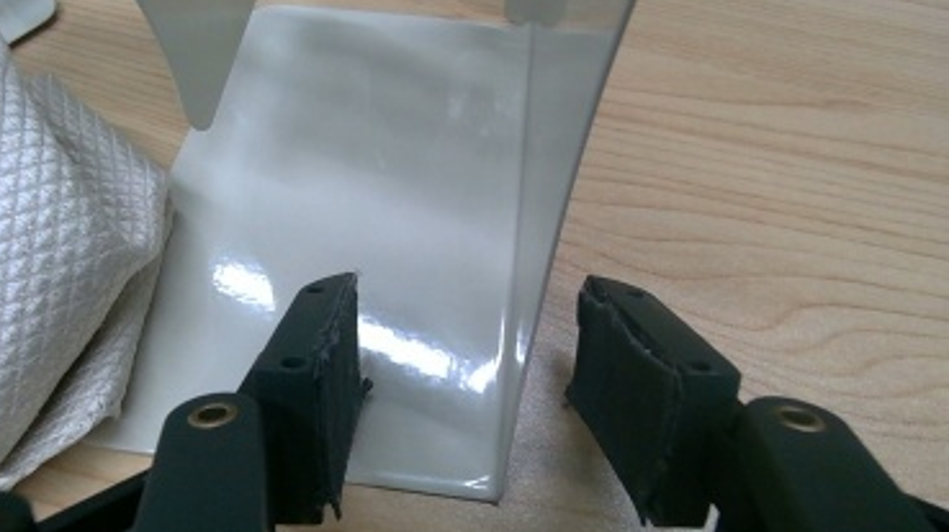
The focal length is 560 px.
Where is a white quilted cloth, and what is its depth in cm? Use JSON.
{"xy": [24, 214], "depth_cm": 9.0}
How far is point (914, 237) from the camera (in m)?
0.127
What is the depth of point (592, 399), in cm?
8.8
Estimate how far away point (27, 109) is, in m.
0.095
